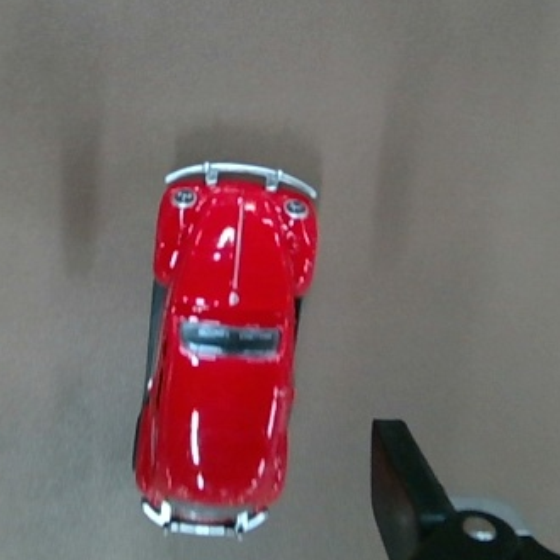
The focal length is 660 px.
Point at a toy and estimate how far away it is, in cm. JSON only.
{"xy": [235, 255], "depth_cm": 16.6}
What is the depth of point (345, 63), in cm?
18.9
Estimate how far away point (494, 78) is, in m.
0.191
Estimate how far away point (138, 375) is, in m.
0.203
